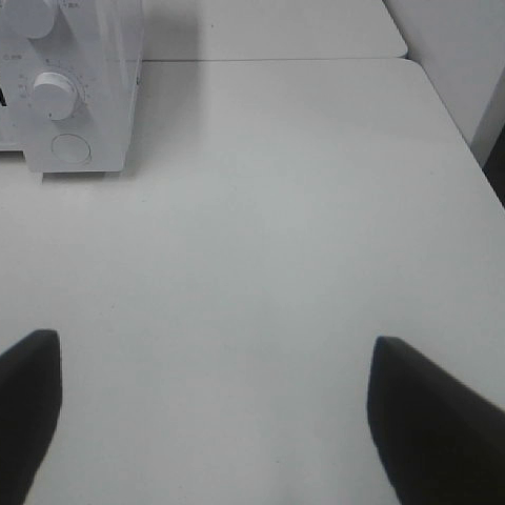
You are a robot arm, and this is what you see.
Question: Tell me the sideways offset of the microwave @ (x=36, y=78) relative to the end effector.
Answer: left 5.7in

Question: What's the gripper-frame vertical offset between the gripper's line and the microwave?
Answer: up 1.4in

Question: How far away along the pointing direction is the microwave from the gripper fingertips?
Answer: about 14.1in

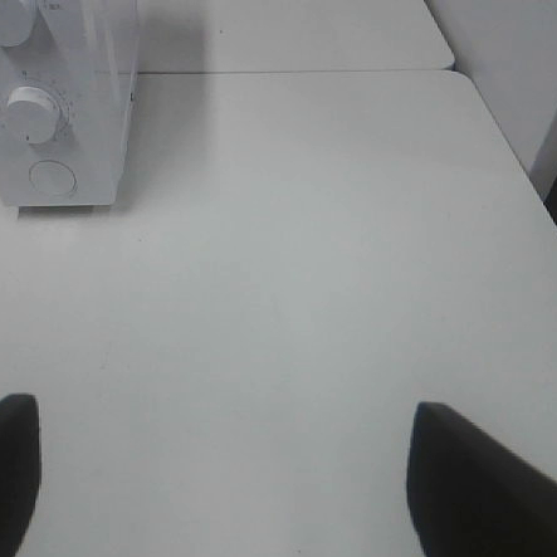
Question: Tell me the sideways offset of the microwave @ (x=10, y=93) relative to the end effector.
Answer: left 5.7in

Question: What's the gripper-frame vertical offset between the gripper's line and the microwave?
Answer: up 1.4in

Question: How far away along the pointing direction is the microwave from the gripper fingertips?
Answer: about 14.1in

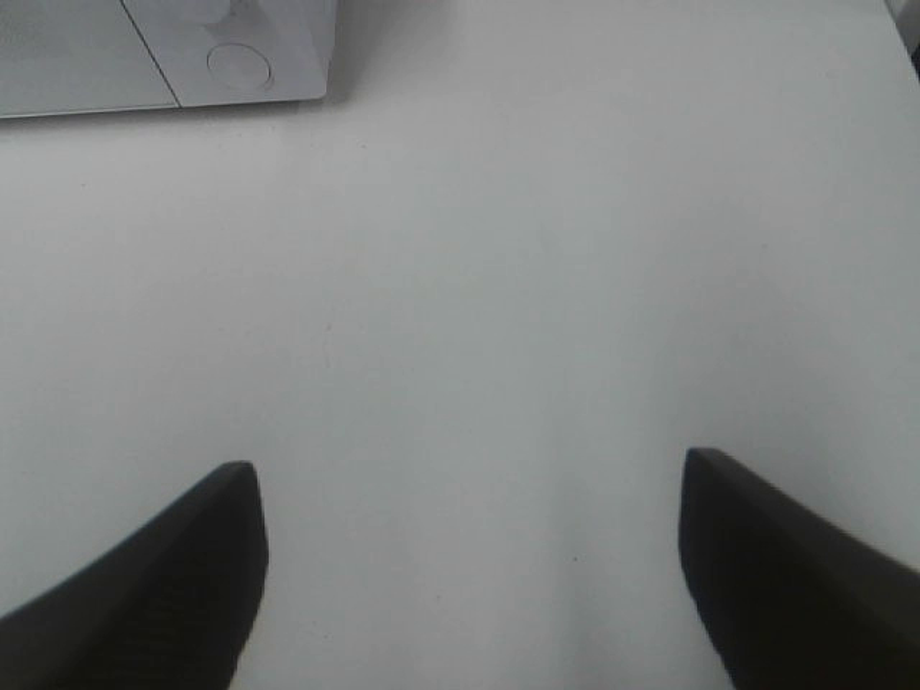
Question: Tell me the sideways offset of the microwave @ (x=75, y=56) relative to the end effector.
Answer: left 8.4in

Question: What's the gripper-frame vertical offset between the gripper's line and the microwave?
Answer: up 2.6in

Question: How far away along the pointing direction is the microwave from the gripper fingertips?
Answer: about 13.6in

